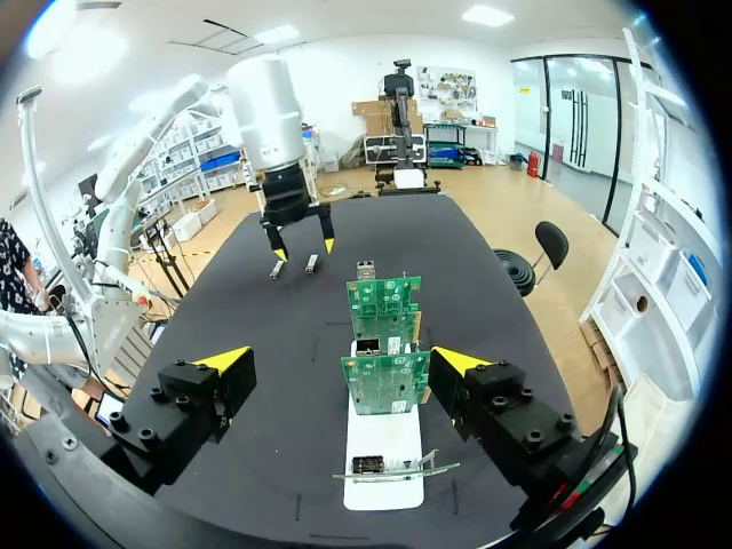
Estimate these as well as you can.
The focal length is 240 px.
Which is closer: the point at <429, 345>, the point at <174, 216>? Answer: the point at <429, 345>
how far between the point at <404, 296> and the point at <436, 94>
I need it in feet. Answer: 14 ft
How much more remote from the camera is the point at <197, 216> than the point at <264, 111>? I need it in feet. Answer: 8 ft
please estimate depth for the point at <477, 112>
I need it in feet. Answer: 10 ft
Of the two, the point at <436, 94> and the point at <404, 296>, which one is farther back? Answer: the point at <436, 94>
